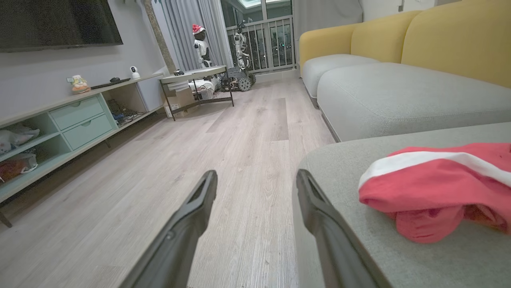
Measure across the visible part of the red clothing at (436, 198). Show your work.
Actual size ≈ 10.8 cm
Edge pixels: (433, 148), (439, 240)
Size in the image = sqrt((439 - 433)^2 + (240 - 148)^2) = 92 px
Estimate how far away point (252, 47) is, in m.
3.83
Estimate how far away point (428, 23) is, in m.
1.19
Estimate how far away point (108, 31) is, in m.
2.05
